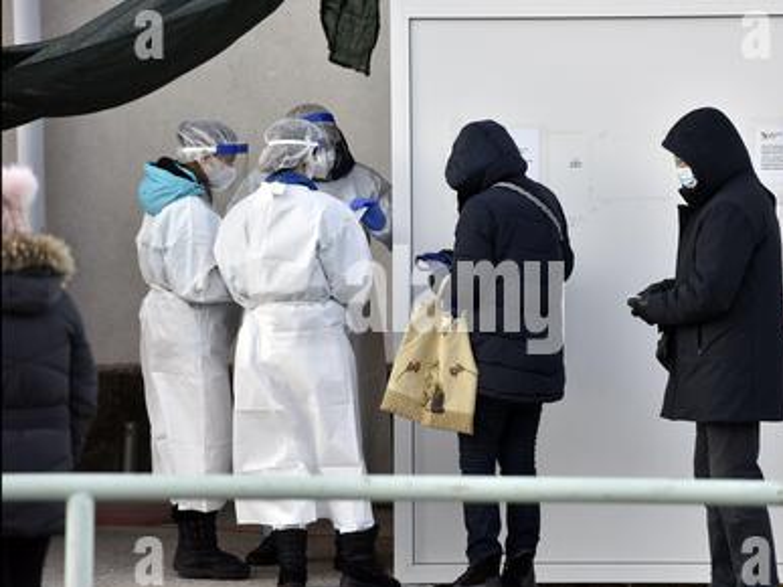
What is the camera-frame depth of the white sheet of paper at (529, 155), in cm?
1553.8
